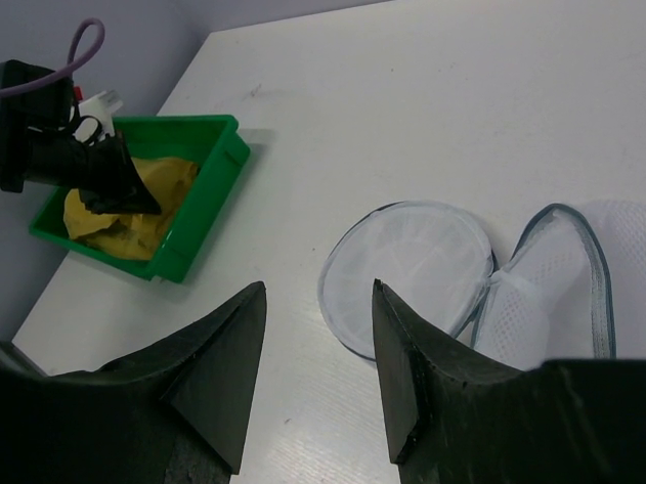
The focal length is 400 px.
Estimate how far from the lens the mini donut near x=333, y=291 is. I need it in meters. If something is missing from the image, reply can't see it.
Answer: can't see it
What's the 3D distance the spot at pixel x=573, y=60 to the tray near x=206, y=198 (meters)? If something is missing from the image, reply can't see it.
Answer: 0.454
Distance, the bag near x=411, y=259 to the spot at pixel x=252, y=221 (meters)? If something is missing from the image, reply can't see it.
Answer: 0.228
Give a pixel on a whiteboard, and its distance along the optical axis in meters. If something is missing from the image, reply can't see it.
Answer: can't see it
